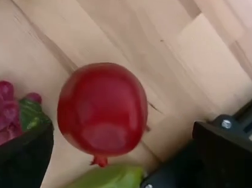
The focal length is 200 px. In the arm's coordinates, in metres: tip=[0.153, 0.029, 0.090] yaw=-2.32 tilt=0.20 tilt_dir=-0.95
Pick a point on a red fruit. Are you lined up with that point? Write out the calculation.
Red fruit: at (102, 109)
Spot straight below the gripper: (121, 115)
Gap right in the image ≈ -0.013 m
Gap up in the image ≈ 0.004 m
Image right, in the arm's axes = (cos(yaw), sin(yaw)) = (cos(-2.32), sin(-2.32)) = (-0.681, -0.732)
Image up, in the arm's axes = (-sin(yaw), cos(yaw)) = (0.732, -0.681)
Move = gap right · image right + gap up · image up = -0.013 · (-0.681, -0.732) + 0.004 · (0.732, -0.681) = (0.012, 0.007) m
Goal = tip + move = (0.153, 0.029) + (0.012, 0.007) = (0.165, 0.036) m
Distance to move = √(0.012² + 0.007²) = 0.014 m
Lined up (within 0.02 m)? 0.014 < 0.02, so yes
